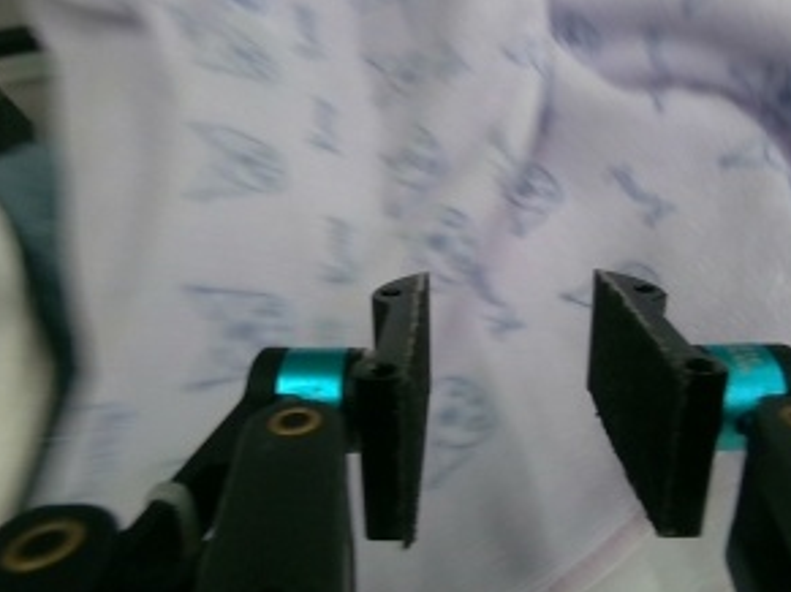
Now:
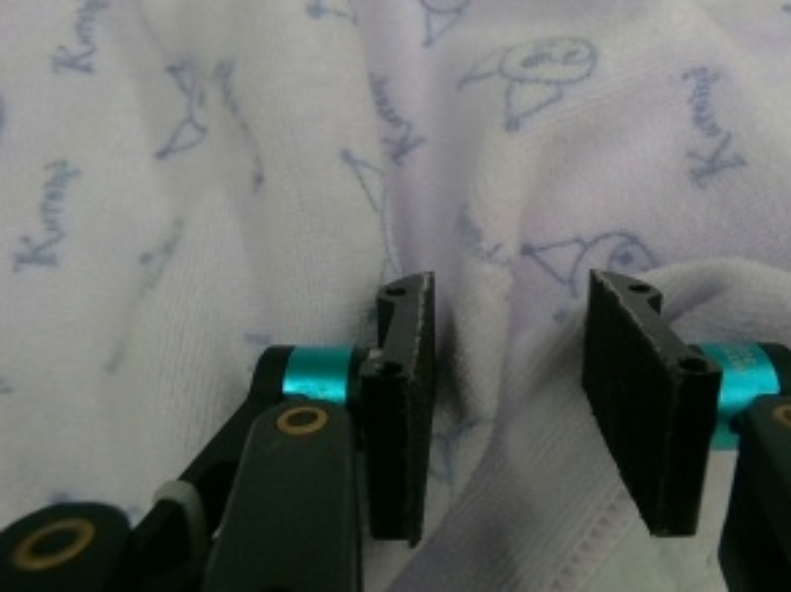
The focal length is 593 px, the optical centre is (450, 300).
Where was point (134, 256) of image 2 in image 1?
hidden
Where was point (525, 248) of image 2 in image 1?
hidden
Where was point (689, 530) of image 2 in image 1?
on the gripper
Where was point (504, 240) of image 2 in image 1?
hidden
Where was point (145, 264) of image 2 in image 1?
hidden
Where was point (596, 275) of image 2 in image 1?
on the gripper
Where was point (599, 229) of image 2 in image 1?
hidden
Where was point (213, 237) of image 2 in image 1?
hidden
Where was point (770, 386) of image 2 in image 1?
on the gripper
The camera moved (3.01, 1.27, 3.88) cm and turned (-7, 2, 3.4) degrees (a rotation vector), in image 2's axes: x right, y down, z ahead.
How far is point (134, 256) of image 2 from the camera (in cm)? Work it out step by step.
In image 1: hidden, so can't triangulate
Depth ≈ 10.1 cm
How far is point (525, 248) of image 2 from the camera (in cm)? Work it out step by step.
In image 1: hidden, so can't triangulate
Depth ≈ 10.3 cm
